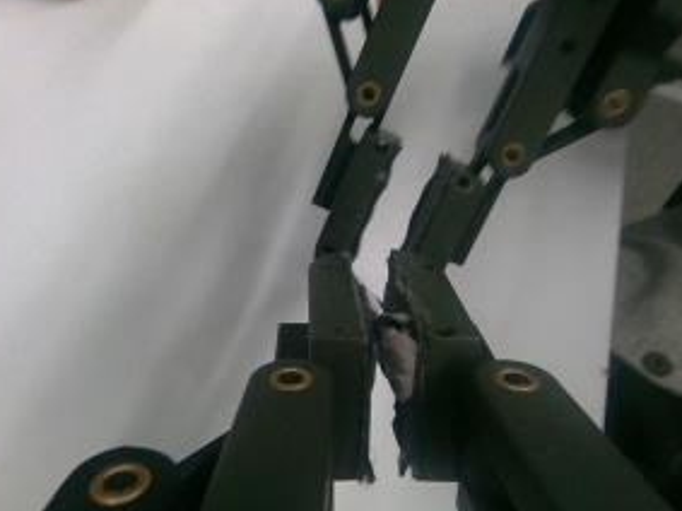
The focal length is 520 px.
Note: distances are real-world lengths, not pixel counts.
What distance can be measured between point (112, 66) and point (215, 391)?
180mm

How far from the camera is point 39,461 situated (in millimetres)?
187

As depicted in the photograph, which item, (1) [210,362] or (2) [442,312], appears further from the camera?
(1) [210,362]

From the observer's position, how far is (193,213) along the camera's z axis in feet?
0.787

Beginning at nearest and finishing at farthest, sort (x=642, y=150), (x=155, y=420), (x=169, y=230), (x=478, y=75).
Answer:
(x=155, y=420) < (x=169, y=230) < (x=478, y=75) < (x=642, y=150)

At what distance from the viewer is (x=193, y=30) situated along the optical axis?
0.947ft

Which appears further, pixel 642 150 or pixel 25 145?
pixel 642 150

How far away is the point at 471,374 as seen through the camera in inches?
2.98

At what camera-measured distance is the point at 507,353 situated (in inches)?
9.15

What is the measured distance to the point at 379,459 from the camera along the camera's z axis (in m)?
0.205

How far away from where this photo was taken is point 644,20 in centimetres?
11.3

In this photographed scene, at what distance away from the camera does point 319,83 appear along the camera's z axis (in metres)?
0.284

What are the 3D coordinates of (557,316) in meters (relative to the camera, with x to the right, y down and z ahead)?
(0.100, 0.028, 0.244)

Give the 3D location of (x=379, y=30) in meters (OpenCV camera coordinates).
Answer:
(0.009, -0.055, 0.128)

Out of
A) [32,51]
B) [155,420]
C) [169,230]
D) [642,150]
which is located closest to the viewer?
[155,420]

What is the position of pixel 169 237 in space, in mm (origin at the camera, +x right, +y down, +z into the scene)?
(-77, -8, 233)

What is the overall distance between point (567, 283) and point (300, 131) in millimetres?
151

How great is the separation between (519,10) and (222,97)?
198 millimetres

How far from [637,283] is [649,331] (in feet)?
0.180

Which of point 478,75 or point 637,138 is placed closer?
point 478,75

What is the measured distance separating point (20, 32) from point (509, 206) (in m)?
0.271

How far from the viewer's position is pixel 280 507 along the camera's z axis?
5.2cm

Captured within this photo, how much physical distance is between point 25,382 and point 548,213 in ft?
0.817
